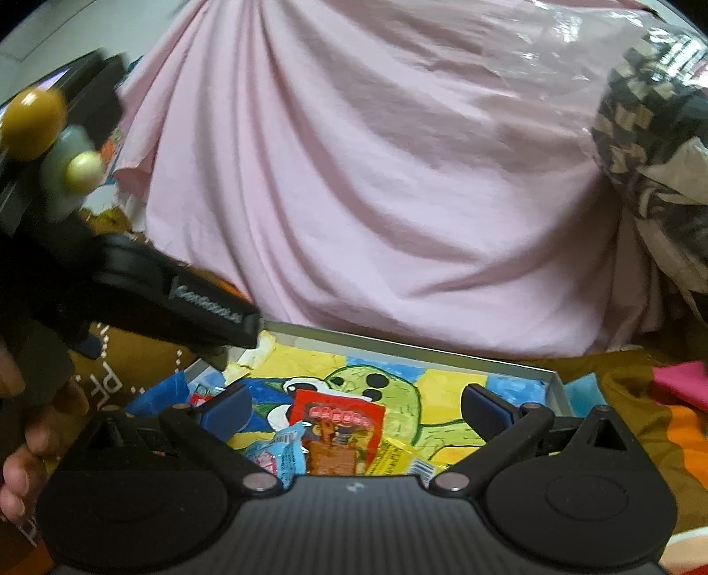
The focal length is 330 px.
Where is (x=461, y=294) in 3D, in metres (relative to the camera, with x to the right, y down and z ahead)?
(0.135, -0.015, 0.410)

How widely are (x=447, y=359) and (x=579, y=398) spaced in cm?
15.3

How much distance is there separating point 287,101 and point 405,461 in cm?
52.6

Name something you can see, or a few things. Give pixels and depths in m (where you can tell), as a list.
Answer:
- light blue packet (281, 458): 0.201 m
- box (398, 343)
- red packet (339, 425): 0.250 m
- yellow packet (398, 456): 0.205 m

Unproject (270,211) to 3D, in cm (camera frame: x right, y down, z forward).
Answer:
(-12.4, -13.6, 44.4)

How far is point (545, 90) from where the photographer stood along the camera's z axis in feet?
1.143

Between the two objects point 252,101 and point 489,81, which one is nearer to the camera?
point 489,81

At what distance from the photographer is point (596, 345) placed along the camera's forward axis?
0.363 m

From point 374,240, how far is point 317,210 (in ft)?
0.294

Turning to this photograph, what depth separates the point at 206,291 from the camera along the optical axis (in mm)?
122

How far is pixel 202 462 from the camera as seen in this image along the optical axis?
0.063m

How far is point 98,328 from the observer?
0.775 feet

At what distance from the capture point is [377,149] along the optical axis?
1.422ft

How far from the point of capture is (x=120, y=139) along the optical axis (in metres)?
0.559

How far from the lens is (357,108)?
0.431 meters

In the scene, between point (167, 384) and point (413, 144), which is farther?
point (413, 144)

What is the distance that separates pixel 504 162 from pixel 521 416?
445 mm

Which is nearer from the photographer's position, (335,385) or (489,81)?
(335,385)
